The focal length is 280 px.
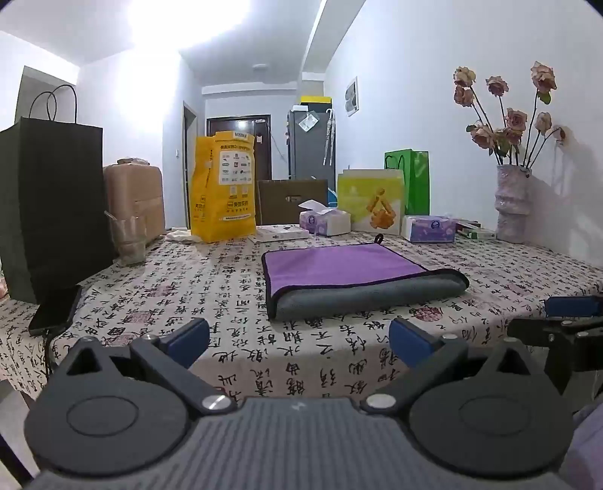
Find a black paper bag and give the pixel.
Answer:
(49, 203)

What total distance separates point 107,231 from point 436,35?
1.617 meters

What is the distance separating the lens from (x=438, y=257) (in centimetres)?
57.4

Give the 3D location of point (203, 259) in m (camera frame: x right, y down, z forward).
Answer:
(-0.210, 0.018, 0.593)

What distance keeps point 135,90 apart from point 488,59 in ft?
10.835

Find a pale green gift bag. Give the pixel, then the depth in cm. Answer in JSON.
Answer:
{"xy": [371, 201], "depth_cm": 83.6}

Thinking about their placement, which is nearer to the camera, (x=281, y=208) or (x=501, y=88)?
(x=501, y=88)

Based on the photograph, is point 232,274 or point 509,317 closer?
point 509,317

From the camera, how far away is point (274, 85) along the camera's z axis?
4361 mm

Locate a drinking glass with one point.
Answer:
(127, 241)

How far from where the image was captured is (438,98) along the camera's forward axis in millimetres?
1142

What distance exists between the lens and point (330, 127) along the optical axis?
129.01 inches

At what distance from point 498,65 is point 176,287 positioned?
1.242m

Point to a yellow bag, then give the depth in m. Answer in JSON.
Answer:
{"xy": [222, 185], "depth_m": 0.732}

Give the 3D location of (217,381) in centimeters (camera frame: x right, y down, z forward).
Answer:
(-8.2, 13.0, 25.2)

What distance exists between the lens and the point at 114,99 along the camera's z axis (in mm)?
2387

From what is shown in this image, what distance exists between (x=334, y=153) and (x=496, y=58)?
9.048 feet

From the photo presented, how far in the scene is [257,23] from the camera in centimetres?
235.7

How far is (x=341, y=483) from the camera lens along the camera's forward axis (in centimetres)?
3.6

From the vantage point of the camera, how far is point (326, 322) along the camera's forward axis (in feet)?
1.065

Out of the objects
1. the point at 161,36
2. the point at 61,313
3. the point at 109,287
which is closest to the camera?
the point at 61,313
